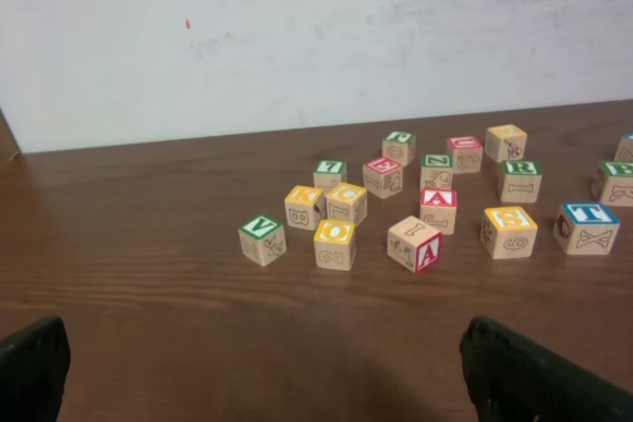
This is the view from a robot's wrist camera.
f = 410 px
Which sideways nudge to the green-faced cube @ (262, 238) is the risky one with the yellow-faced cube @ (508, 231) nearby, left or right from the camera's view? Right.
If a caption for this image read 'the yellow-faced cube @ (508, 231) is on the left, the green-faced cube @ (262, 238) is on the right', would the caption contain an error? Yes.
